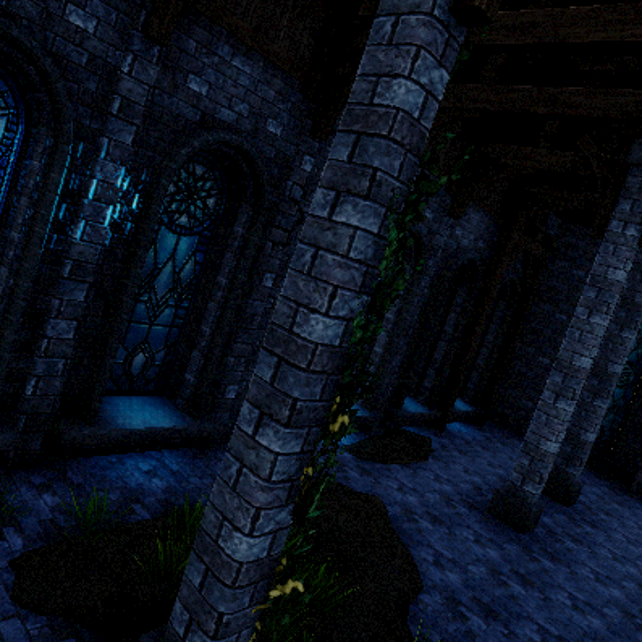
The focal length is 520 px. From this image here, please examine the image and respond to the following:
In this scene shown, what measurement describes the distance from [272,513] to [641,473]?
613 inches

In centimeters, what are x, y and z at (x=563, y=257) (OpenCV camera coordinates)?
(780, -213, 1753)

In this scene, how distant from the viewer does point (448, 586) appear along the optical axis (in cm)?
733

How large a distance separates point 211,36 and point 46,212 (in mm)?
3006

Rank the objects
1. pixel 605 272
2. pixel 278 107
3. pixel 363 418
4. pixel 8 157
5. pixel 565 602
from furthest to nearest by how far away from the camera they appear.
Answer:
pixel 363 418 > pixel 605 272 > pixel 565 602 > pixel 278 107 > pixel 8 157

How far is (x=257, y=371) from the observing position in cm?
366

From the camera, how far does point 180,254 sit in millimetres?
7368

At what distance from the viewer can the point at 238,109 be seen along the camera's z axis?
22.2 feet

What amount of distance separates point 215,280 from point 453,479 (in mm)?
6958

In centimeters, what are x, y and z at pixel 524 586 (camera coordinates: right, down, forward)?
(291, 381, 814)

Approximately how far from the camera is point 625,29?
17.4 ft

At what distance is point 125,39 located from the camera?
17.6 feet

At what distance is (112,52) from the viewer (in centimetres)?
530

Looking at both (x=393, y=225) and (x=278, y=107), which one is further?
(x=278, y=107)

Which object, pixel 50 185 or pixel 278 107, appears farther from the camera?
pixel 278 107

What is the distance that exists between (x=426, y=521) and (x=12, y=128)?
27.1ft

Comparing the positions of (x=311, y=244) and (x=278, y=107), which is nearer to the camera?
(x=311, y=244)

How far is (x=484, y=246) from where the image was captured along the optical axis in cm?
1389

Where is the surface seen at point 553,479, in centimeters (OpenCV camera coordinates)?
(520, 353, 1256)

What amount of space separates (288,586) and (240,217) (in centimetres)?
508

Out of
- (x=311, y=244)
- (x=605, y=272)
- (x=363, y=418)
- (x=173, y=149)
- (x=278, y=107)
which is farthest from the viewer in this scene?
(x=363, y=418)

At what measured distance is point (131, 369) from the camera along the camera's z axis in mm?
7442

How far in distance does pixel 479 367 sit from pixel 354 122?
14133mm
